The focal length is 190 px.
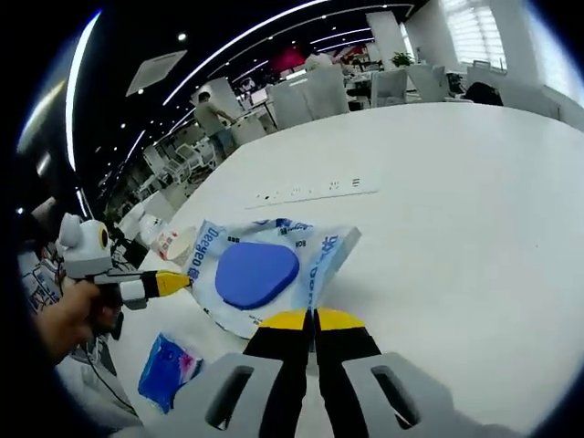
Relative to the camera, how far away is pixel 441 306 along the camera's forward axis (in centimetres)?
15.8

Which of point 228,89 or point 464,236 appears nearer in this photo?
point 464,236

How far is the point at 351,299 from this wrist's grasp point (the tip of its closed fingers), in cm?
9.8

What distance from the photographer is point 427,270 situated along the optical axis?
0.640 feet

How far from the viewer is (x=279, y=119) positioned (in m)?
1.077

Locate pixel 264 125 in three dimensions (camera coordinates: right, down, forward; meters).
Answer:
(-0.842, -1.949, 3.476)

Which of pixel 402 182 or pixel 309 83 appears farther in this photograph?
pixel 309 83

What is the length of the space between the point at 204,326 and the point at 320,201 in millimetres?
303

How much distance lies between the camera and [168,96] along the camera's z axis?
339.8cm

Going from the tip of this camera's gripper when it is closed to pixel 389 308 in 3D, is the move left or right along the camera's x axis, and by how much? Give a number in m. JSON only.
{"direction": "right", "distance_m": 0.081}

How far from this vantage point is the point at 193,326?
246 millimetres

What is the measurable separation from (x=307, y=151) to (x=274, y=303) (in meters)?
0.495

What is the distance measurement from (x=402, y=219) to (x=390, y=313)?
0.144 m

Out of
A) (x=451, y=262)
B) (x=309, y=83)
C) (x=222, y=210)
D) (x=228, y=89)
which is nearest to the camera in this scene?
(x=451, y=262)

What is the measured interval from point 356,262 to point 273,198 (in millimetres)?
259

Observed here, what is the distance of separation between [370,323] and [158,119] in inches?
258.12

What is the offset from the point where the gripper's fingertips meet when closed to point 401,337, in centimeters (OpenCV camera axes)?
(8.8, 6.4, 2.7)

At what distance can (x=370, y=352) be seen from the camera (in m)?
0.061

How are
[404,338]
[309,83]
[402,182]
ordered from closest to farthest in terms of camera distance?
[404,338] < [402,182] < [309,83]

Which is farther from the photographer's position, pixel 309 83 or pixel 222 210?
pixel 309 83

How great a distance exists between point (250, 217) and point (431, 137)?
511mm

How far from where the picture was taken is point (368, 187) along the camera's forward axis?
1.128 ft

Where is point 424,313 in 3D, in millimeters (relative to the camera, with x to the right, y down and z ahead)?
(128, 99, 162)

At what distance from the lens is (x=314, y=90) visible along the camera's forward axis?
86.2 cm

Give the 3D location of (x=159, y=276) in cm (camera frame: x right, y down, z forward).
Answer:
(-17.1, 6.4, 17.0)

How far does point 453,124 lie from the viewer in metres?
0.426

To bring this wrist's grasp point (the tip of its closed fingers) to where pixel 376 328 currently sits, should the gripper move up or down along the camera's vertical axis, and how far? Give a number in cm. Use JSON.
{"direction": "down", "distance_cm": 5.8}
